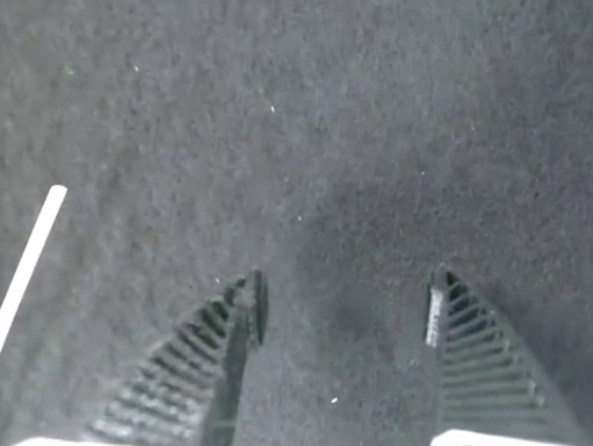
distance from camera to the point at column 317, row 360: 146mm
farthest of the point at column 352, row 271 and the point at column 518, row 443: the point at column 352, row 271
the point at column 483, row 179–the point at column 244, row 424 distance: 94mm
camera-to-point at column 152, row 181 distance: 147mm
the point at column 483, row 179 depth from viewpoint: 141mm
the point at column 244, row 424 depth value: 148mm
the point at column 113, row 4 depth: 146mm
